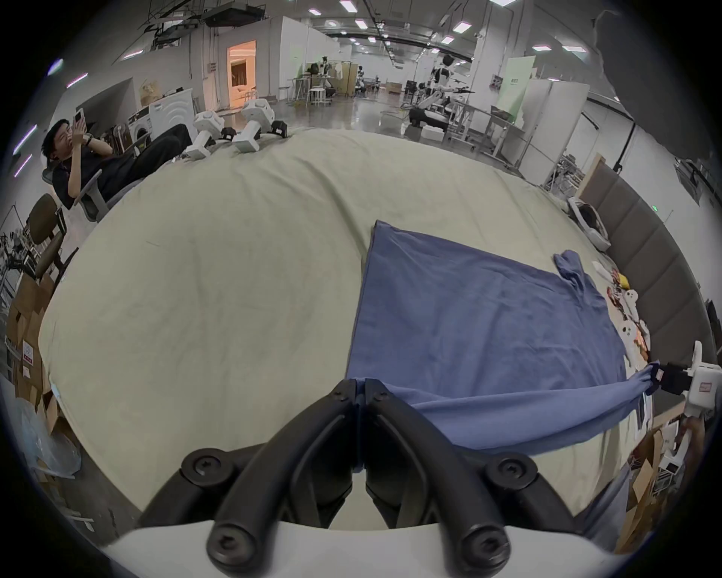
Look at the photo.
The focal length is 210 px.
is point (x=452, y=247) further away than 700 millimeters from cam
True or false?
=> False.
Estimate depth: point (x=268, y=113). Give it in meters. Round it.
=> 0.52 meters.
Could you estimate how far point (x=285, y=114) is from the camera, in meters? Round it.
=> 3.20 meters.
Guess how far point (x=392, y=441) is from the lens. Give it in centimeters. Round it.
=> 7 centimeters.
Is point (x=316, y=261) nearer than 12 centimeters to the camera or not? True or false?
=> False.
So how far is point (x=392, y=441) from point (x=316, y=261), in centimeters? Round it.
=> 25 centimeters.
